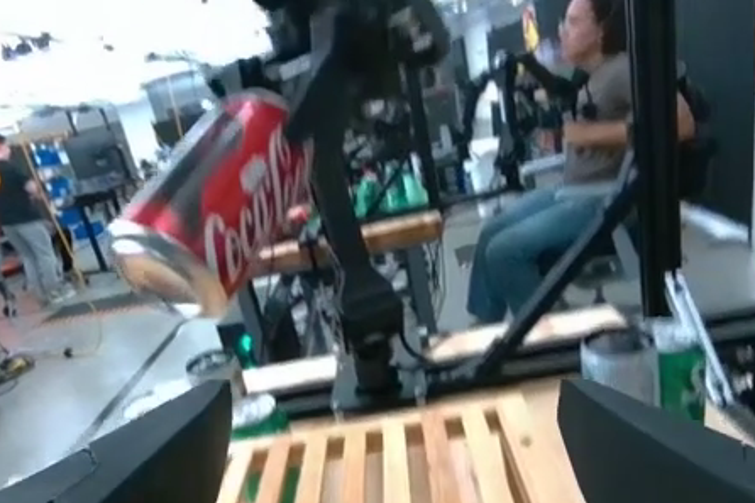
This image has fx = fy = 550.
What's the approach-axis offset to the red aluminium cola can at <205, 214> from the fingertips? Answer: 0.155m
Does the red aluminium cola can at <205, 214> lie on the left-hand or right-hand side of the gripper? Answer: left
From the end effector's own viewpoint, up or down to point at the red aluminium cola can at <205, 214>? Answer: up
